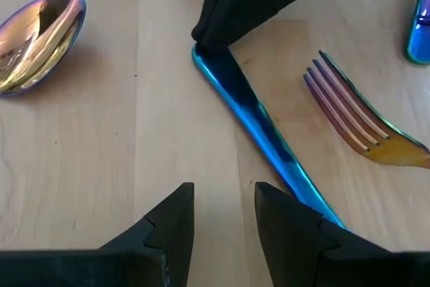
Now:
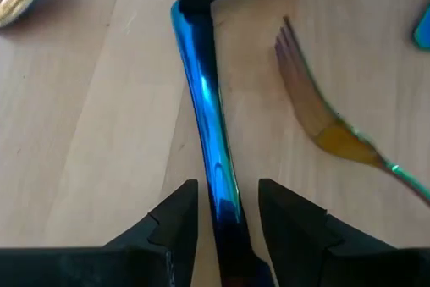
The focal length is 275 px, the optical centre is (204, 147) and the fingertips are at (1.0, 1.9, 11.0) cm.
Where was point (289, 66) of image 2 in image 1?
[327, 91]
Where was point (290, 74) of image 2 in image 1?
[330, 99]
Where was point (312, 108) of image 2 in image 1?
[363, 126]
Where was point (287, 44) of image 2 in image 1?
[321, 72]
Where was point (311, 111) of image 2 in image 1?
[361, 127]
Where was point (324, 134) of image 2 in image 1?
[378, 147]
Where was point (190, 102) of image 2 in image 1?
[243, 137]
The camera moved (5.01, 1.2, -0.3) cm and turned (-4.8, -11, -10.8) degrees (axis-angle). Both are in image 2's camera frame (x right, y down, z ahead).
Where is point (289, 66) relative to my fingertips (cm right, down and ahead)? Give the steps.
In image 1: (327, 91)
Lens distortion: small
Without the rotation = (327, 91) rotated by (4.8, 11, 10.8) degrees = (413, 91)
Disparity in x = 413 − 289 = 124 px
Pixels from centre = 413 − 204 = 209 px
Depth = (focal length × move right − pixels from centre × move ahead) / disparity = (275 × 5.01 − 209 × (-0.3)) / 124 = (1377.75 − (-62.7)) / 124 = 1440.45 / 124 = 11.6 cm
Right of the camera = (x − centre x) × depth / focal length = (289 − 204) × 11.6 / 275 = 3.6 cm
Down from the camera = (y − centre y) × depth / focal length = (66 − 147) × 11.6 / 275 = -3.4 cm
Offset = (right, down, depth) − fingertips = (3.6, -3.4, 11.6) − (1.0, 1.9, 11.0) = (2.6, -5.3, 0.6) cm
Between the fingers? no
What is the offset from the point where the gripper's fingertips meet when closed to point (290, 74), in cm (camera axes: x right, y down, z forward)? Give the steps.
In image 1: (330, 99)
Lens distortion: small
Without the rotation = (330, 99) rotated by (4.8, 11, 10.8) degrees = (414, 101)
Disparity in x = 414 − 290 = 124 px
Pixels from centre = 414 − 204 = 210 px
Depth = (focal length × move right − pixels from centre × move ahead) / disparity = (275 × 5.01 − 210 × (-0.3)) / 124 = (1377.75 − (-63)) / 124 = 1440.75 / 124 = 11.6 cm
Right of the camera = (x − centre x) × depth / focal length = (290 − 204) × 11.6 / 275 = 3.6 cm
Down from the camera = (y − centre y) × depth / focal length = (74 − 147) × 11.6 / 275 = -3.1 cm
Offset = (right, down, depth) − fingertips = (3.6, -3.1, 11.6) − (1.0, 1.9, 11.0) = (2.6, -5.0, 0.6) cm
Between the fingers? no
